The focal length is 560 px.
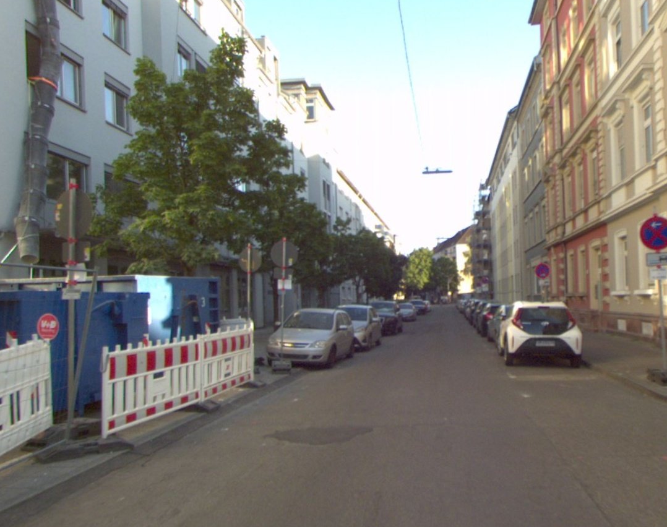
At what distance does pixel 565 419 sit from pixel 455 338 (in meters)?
15.7

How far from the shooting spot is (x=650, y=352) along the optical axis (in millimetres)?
13395

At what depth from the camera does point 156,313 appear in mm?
11192

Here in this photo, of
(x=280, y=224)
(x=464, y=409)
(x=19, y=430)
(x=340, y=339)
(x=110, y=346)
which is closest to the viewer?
(x=19, y=430)

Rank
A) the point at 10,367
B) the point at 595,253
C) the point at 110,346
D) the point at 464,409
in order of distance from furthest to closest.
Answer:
the point at 595,253
the point at 110,346
the point at 464,409
the point at 10,367

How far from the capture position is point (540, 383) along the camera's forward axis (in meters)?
10.6

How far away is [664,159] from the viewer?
523 inches

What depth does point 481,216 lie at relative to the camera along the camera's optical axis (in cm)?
7559

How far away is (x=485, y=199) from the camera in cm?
7280

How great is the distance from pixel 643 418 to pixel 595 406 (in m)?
1.05

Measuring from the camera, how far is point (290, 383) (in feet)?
40.2

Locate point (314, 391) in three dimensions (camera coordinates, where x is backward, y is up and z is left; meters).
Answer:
(-10.88, -2.49, 0.27)

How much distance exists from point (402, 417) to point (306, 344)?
5915 mm

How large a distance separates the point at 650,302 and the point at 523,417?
9.97 meters

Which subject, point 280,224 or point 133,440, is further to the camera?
point 280,224

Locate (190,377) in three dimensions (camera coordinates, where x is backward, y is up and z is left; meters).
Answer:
(-8.38, -1.65, 1.95)

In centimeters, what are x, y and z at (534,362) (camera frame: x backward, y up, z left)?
(-1399, -261, -536)

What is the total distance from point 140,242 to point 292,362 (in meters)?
4.42

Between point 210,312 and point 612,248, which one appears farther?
point 612,248

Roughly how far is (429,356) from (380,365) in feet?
6.75

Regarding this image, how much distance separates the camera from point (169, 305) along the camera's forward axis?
1147 centimetres

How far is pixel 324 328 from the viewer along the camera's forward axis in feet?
48.1

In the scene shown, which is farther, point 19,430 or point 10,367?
point 10,367
